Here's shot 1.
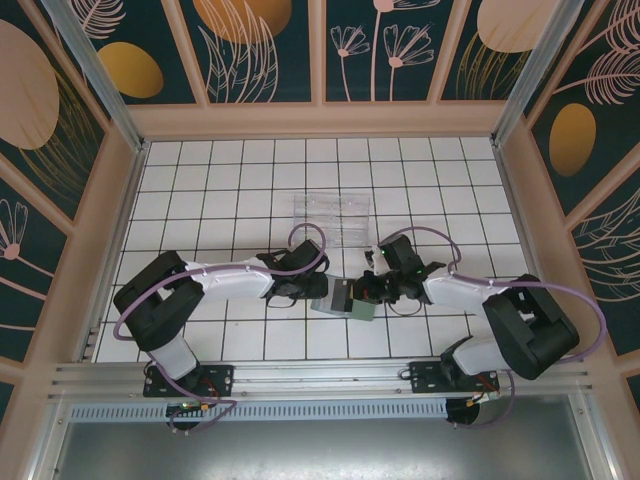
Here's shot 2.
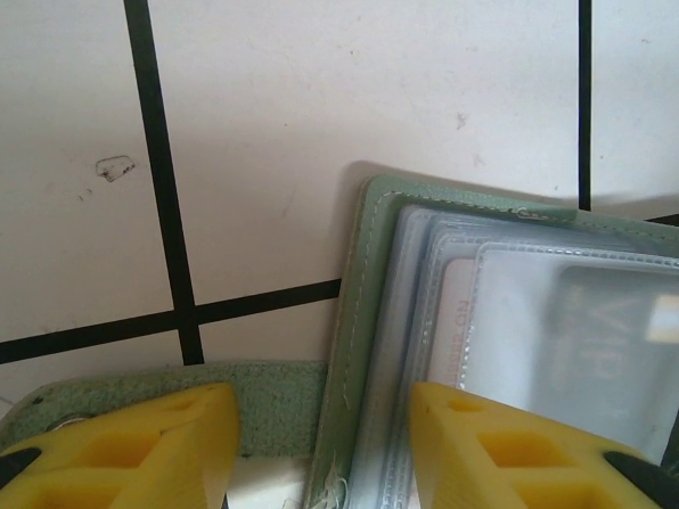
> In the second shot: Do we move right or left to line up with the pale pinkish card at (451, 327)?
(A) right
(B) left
A
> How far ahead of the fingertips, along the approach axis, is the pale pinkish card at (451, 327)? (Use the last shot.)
0.7 centimetres
